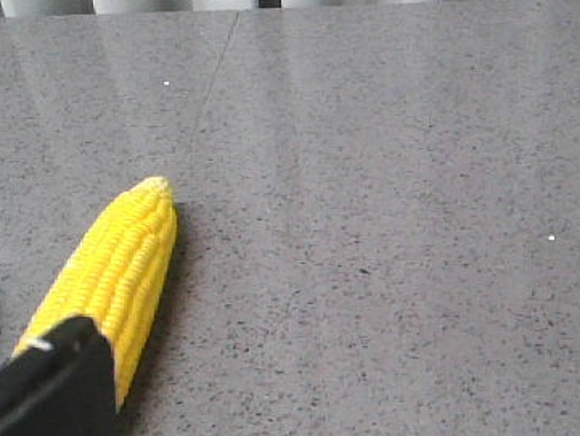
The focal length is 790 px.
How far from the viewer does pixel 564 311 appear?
0.394m

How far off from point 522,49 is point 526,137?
0.134 m

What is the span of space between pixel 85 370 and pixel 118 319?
10.51 inches

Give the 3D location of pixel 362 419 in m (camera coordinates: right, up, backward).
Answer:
(0.032, -0.088, -0.359)

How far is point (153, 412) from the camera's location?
37.5cm

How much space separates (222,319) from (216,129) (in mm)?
189

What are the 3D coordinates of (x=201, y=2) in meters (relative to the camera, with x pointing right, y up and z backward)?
(-0.085, 0.206, -0.754)

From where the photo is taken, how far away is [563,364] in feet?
1.211

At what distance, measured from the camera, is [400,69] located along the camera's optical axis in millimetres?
610

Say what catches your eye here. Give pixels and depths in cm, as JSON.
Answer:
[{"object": "corn", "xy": [111, 272], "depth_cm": 38.4}]

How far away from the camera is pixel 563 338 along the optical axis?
0.381 meters

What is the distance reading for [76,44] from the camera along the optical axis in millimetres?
701

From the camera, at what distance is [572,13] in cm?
66.4

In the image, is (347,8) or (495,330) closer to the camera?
(495,330)

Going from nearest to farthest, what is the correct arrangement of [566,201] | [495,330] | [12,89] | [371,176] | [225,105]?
[495,330], [566,201], [371,176], [225,105], [12,89]

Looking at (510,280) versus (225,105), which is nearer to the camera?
(510,280)

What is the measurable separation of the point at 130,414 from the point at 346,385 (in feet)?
0.322

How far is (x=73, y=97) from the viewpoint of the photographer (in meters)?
0.623
